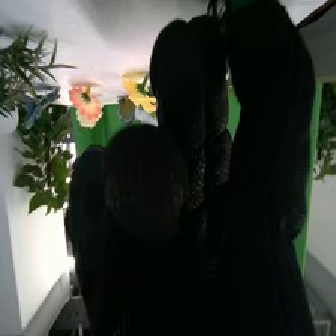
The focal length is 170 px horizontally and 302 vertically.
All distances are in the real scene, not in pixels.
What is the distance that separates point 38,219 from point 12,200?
0.45 metres

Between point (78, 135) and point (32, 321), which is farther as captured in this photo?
point (32, 321)

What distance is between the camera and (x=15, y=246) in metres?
2.37

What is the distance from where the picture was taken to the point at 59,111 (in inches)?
100.58

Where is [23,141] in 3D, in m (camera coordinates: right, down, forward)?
(-2.176, -0.209, 2.494)

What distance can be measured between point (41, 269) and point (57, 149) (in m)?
1.18

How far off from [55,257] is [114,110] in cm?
268.1

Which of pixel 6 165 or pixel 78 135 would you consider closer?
pixel 78 135

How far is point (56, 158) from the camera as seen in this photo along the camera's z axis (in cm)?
262.2

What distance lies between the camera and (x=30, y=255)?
2.60 metres

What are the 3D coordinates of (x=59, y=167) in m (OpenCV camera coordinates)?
(-1.738, 0.004, 2.649)

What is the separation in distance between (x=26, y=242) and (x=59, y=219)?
0.66 m

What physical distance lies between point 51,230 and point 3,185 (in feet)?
3.02

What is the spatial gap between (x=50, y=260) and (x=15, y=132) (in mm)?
1327

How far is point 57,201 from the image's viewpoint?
8.788 feet

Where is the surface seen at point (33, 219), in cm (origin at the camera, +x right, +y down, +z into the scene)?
(-214.2, 47.0, 264.6)

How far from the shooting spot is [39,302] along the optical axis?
2.74 m

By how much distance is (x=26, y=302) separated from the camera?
2.50 meters

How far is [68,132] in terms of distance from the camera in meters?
2.62

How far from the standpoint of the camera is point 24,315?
247.7 centimetres
